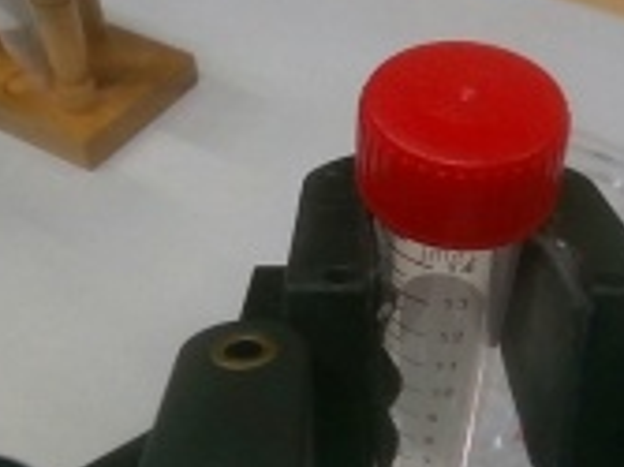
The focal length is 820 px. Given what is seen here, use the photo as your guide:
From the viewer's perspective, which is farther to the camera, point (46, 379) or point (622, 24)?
point (622, 24)

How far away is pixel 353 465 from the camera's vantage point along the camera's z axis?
0.254 feet

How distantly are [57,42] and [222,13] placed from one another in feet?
0.379

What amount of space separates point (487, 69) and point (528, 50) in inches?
12.11

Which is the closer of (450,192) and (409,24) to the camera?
(450,192)

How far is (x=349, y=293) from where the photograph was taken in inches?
2.74

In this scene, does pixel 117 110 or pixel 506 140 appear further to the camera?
pixel 117 110

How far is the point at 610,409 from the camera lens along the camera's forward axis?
75mm

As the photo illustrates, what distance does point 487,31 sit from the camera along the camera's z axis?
0.374 meters

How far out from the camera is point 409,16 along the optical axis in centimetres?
38.5

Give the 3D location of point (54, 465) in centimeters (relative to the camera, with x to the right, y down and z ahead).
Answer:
(-7.1, 6.4, 23.5)

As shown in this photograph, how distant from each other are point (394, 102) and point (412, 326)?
1.03 inches

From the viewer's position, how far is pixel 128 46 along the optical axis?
1.144ft

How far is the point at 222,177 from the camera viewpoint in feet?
1.028

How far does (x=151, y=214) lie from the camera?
301 millimetres

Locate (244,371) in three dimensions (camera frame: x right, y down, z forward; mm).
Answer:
(-5, 11, 68)

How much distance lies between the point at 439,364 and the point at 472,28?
0.314 meters
